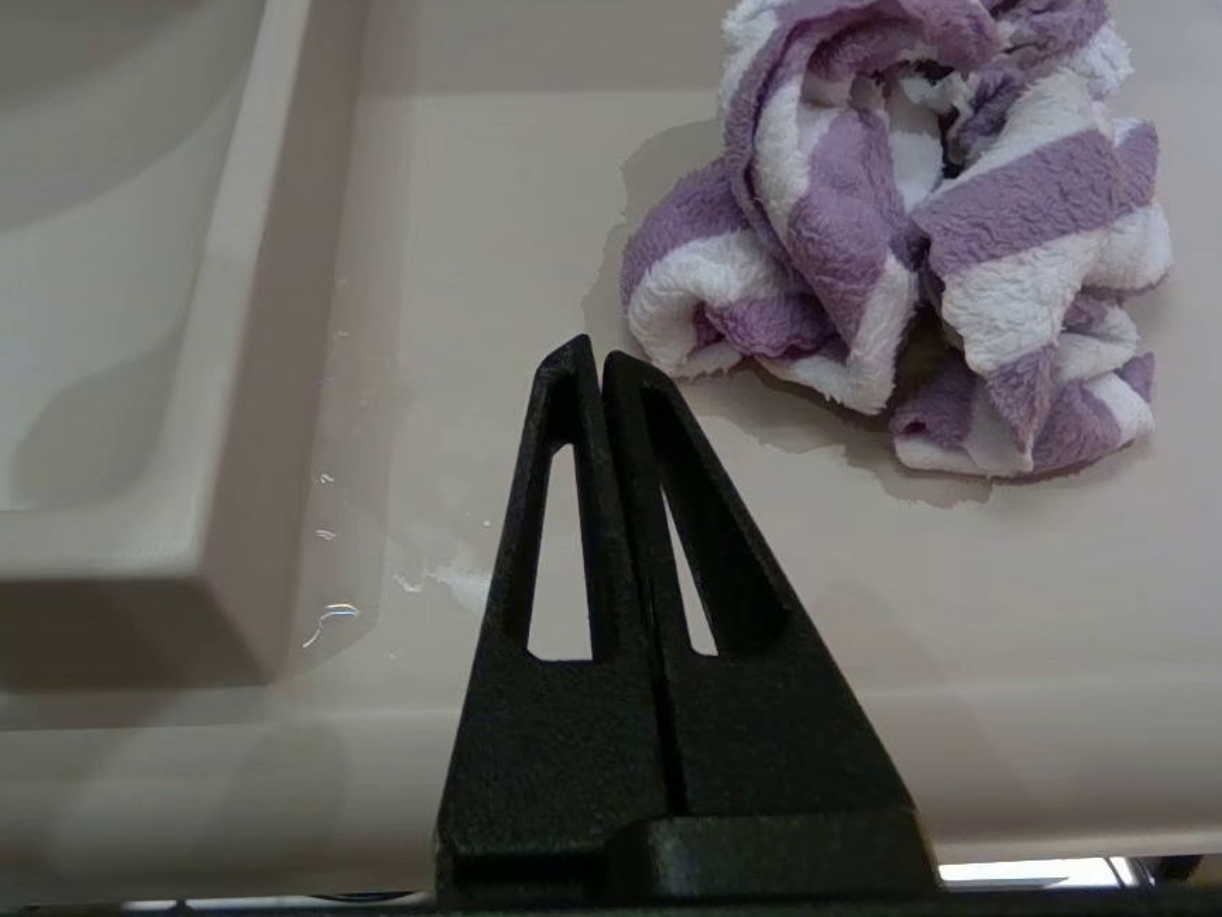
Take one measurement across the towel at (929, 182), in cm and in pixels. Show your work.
True span ≈ 13.5 cm
Edge pixels: (718, 102), (1167, 272)
Span in pixels = √((1167 - 718)² + (272 - 102)²) = 480 px
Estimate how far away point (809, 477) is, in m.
0.246
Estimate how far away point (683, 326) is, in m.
0.256
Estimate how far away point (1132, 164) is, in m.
0.240
